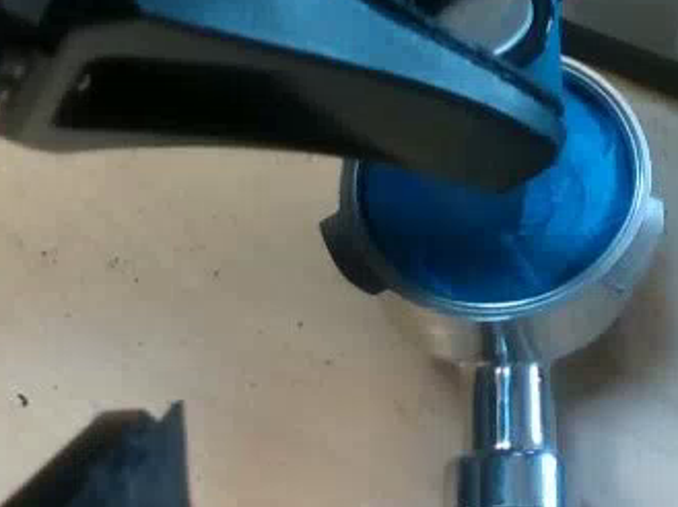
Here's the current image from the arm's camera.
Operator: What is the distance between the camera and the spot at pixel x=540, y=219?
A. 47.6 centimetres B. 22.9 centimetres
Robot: B
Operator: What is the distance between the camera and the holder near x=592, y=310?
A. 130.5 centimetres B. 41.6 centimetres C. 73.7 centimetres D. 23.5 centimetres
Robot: D
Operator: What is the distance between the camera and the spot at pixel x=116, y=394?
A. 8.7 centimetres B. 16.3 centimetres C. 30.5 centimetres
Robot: C
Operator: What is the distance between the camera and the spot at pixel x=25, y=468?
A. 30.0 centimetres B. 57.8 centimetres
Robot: A
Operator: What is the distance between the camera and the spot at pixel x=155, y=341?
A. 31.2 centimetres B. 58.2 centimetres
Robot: A
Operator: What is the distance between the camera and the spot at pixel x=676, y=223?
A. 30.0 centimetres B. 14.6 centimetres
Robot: A
